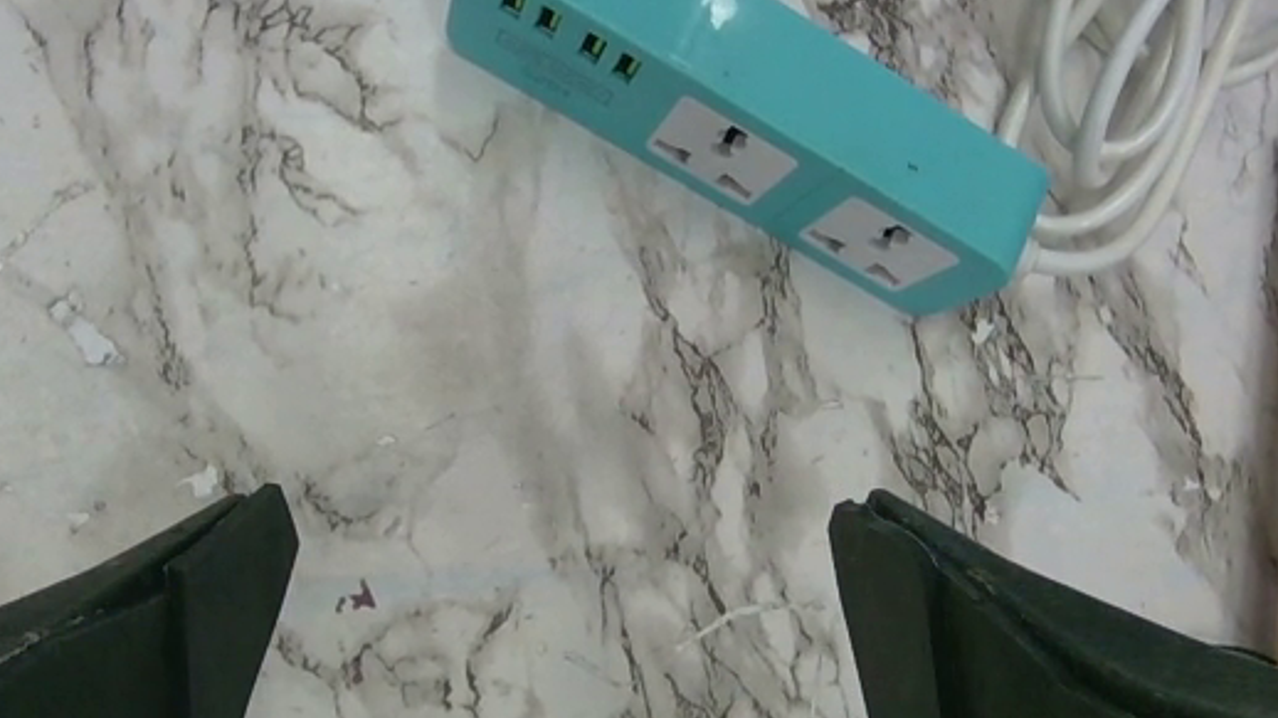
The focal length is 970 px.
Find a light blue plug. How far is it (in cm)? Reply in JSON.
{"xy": [588, 8], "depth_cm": 22.2}
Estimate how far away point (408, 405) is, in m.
0.245
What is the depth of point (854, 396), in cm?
27.8
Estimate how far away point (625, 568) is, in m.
0.252
